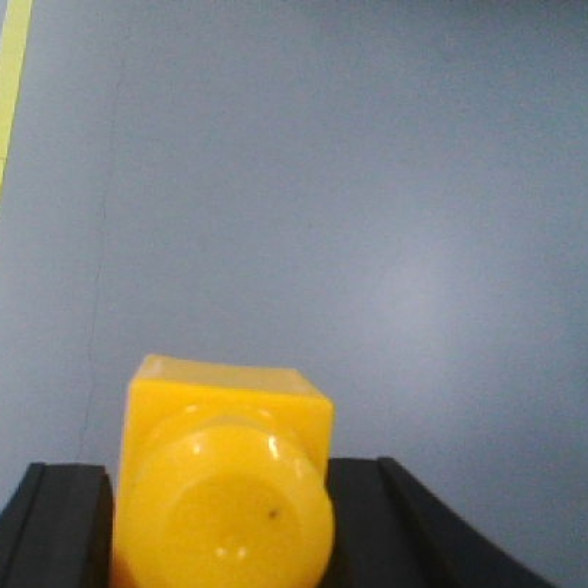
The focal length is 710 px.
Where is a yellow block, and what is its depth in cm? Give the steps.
Pixel: (221, 548)
Endpoints: (116, 523), (332, 544)
Span in pixels = √((332 − 116)² + (544 − 523)²) = 217 px
Physical span ≈ 2.9 cm
Depth = focal length × physical span / span in pixels = 710 × 2.9 / 217 = 9.5 cm
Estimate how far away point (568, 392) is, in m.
1.33
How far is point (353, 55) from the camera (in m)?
1.70
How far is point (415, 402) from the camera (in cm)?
127.7
